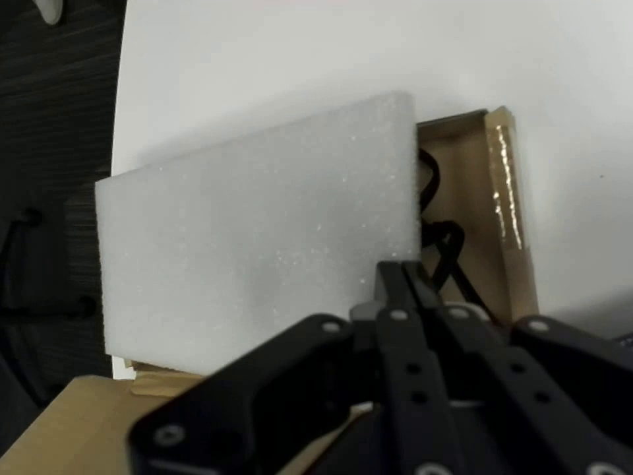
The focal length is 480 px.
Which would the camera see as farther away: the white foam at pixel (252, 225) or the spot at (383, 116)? white foam at pixel (252, 225)
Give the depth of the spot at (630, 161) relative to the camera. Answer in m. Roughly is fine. 0.22
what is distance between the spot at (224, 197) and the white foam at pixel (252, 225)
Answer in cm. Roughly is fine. 2
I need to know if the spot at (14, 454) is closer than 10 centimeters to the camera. no
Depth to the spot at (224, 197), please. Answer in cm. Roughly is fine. 24
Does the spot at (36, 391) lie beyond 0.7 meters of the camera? yes
